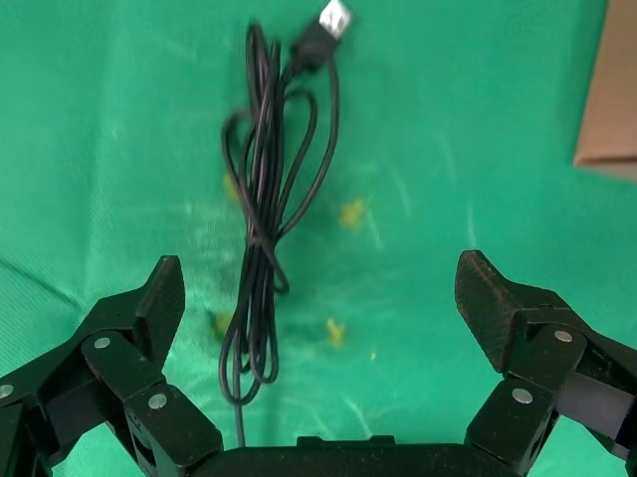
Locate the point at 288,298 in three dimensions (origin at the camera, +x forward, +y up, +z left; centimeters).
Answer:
(19.7, -2.7, 1.4)

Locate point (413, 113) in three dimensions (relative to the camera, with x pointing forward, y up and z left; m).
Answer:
(0.203, 0.058, -0.043)

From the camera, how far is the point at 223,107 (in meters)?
0.17

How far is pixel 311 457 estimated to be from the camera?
0.07m

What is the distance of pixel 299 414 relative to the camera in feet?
0.69

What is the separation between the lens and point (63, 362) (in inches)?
3.63

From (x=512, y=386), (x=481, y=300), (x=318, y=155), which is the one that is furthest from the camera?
(x=318, y=155)

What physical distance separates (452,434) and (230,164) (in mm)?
189

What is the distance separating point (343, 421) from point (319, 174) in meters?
0.12

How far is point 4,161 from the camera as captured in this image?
147 mm

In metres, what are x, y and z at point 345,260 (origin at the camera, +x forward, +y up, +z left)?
(0.203, -0.010, -0.012)

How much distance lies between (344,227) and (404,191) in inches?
1.34

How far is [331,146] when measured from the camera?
188 millimetres

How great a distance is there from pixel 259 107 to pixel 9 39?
0.296ft

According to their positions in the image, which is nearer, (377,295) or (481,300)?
(481,300)

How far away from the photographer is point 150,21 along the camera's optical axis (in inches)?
6.26

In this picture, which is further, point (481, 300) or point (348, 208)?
point (348, 208)

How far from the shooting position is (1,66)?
5.67 inches

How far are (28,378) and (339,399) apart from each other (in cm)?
15.6

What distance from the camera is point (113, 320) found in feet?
0.35

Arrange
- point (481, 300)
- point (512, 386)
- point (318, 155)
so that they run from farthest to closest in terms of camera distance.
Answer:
point (318, 155) → point (481, 300) → point (512, 386)

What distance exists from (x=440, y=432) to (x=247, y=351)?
0.405 feet
